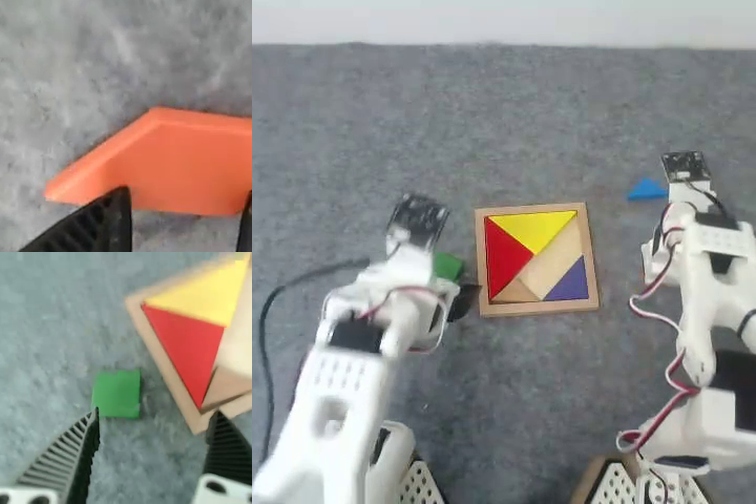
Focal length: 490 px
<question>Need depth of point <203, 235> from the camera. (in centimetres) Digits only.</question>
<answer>13.3</answer>
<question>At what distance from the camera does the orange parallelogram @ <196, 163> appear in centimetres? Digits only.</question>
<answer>12.1</answer>
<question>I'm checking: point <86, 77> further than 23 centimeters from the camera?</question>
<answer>no</answer>
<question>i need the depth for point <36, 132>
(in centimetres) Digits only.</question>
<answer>12.9</answer>
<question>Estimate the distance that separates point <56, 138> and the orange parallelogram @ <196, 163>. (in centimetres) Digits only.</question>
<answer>3.7</answer>
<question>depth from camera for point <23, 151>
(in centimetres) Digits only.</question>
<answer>13.0</answer>
